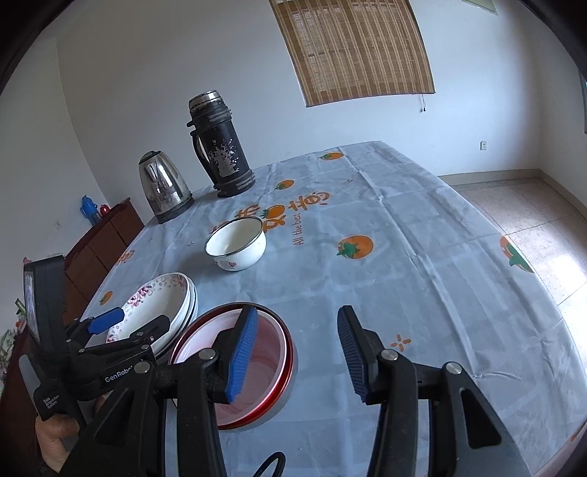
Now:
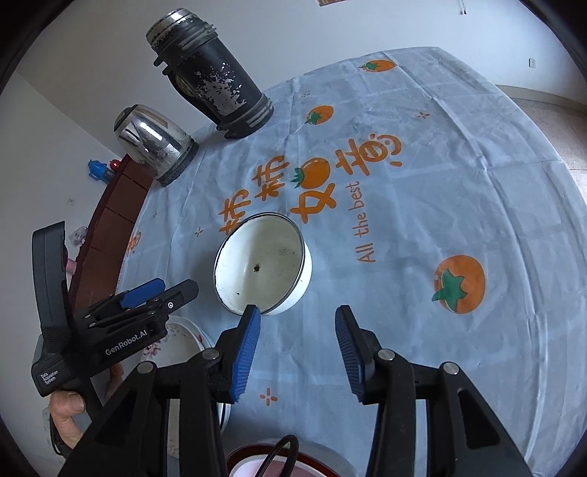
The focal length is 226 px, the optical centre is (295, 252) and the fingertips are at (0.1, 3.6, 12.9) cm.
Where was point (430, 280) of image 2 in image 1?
[335, 247]
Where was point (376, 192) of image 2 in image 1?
[309, 216]
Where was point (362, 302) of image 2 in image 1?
[293, 260]
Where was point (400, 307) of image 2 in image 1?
[317, 260]
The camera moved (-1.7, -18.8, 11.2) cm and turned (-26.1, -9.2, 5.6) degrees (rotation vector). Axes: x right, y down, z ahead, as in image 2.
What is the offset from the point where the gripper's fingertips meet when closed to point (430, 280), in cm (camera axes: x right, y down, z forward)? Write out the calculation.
In image 1: (335, 247)
Lens distortion: noticeable, but triangulation still works here
Without the rotation = (335, 247) rotated by (26.1, 9.2, -5.6) degrees = (376, 125)
Parallax in y = 125 - 280 = -155 px
Pixels from centre = 125 - 252 = -127 px
Depth = (focal length * move down - pixels from centre * move ahead) / parallax = (226 * (-18.8) - (-127) * 11.2) / (-155) = (-4248.8 - (-1422.4)) / (-155) = -2826.4 / (-155) = 18.2 cm
Right of the camera: about 12.4 cm
Down from the camera: about 2.6 cm
From the fingertips = (right, down, depth) - fingertips = (12.4, 2.6, 18.2) - (0.1, 3.6, 12.9) = (12.3, -1.0, 5.3) cm
Between the fingers? no
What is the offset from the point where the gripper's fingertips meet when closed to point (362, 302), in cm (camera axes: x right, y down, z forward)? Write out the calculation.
In image 1: (293, 260)
Lens distortion: small
Without the rotation = (293, 260) rotated by (26.1, 9.2, -5.6) degrees = (327, 149)
Parallax in y = 149 - 302 = -153 px
Pixels from centre = 149 - 252 = -103 px
Depth = (focal length * move down - pixels from centre * move ahead) / parallax = (226 * (-18.8) - (-103) * 11.2) / (-153) = (-4248.8 - (-1153.6)) / (-153) = -3095.2 / (-153) = 20.2 cm
Right of the camera: about 6.3 cm
Down from the camera: about 4.7 cm
From the fingertips = (right, down, depth) - fingertips = (6.3, 4.7, 20.2) - (0.1, 3.6, 12.9) = (6.2, 1.1, 7.3) cm
Between the fingers? no
